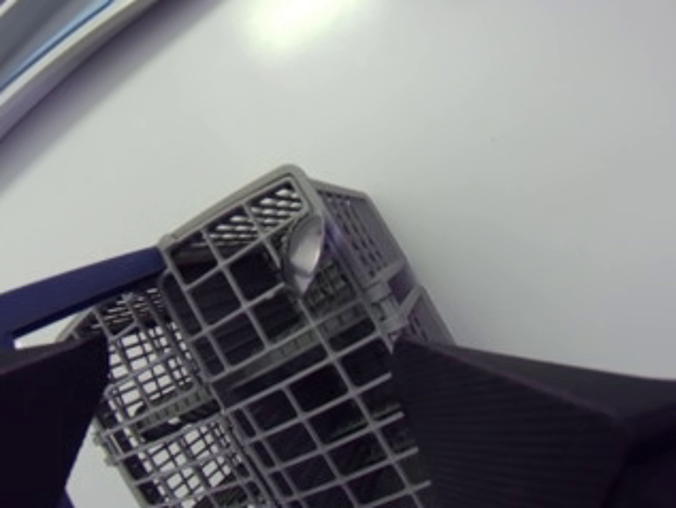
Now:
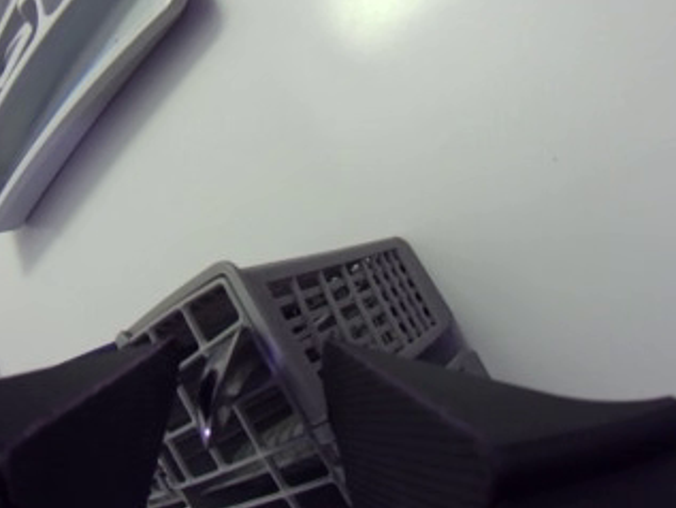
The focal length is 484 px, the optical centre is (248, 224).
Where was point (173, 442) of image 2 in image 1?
[215, 334]
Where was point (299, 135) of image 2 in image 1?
[283, 101]
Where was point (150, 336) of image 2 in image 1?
[202, 233]
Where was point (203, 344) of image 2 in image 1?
[262, 234]
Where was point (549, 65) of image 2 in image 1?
[500, 66]
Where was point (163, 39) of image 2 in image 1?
[152, 6]
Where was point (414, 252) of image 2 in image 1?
[376, 209]
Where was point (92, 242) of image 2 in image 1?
[46, 194]
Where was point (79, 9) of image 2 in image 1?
out of view
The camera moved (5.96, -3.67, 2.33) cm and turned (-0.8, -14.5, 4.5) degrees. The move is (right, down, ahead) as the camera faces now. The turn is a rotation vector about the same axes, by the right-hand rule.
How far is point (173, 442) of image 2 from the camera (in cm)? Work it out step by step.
In image 1: (215, 334)
Lens distortion: too large to triangulate
Depth ≈ 14.9 cm
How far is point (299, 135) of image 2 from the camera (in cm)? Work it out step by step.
In image 1: (283, 101)
Lens distortion: small
Without the rotation = (283, 101) rotated by (0.8, 14.5, -4.5) degrees = (401, 80)
Disparity in x = 401 - 299 = 102 px
Pixels from centre = 401 - 248 = 153 px
Depth = (focal length · move right - pixels from centre · move ahead) / disparity = (484 · 5.96 - 153 · 2.33) / 102 = (2884.64 - 356.49) / 102 = 2528.15 / 102 = 24.8 cm
